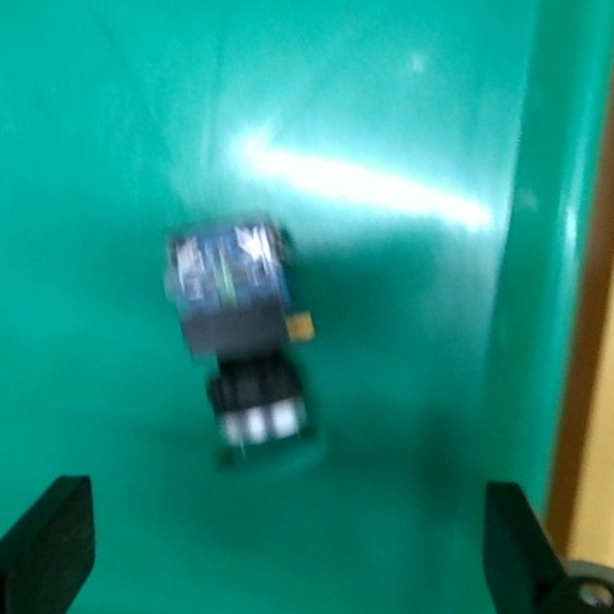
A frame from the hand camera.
Q: Using clock directions with 12 straight ahead, is the green tray at pixel [99, 45] nearer 3 o'clock or 9 o'clock for someone in front of the camera facing it?
A: 3 o'clock
Q: If I push the green tray at pixel [99, 45] from its left side, will it move toward the centre or away from the centre of the photo?
A: Toward the centre
